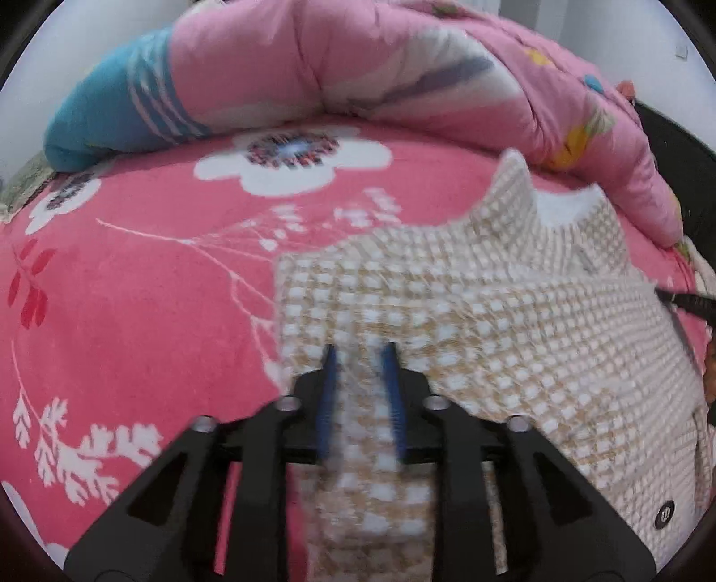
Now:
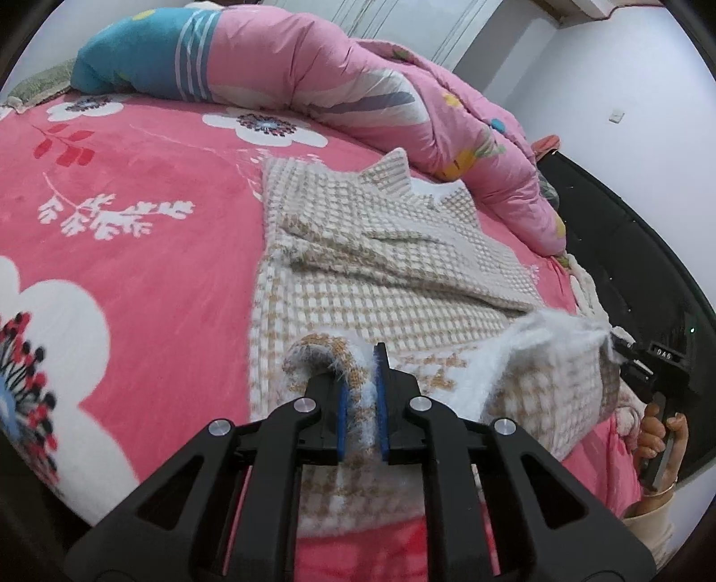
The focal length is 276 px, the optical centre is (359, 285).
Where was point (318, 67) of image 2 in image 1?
[340, 45]
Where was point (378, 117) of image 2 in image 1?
[454, 99]
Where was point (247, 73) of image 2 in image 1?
[239, 85]
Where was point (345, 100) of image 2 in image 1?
[397, 82]
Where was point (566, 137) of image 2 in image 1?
[638, 80]
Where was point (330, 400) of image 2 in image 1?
on the gripper
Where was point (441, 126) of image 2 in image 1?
[539, 97]
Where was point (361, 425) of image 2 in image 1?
moved
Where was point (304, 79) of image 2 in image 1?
[327, 67]
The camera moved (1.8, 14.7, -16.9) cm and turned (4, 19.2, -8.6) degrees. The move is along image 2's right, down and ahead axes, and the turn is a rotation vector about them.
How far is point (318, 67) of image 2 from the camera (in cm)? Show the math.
In image 1: (340, 45)
Lens distortion: too large to triangulate
Estimated depth ≈ 44.2 cm
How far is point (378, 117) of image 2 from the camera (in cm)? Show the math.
In image 1: (454, 99)
Lens distortion: too large to triangulate
Estimated depth ≈ 55.7 cm
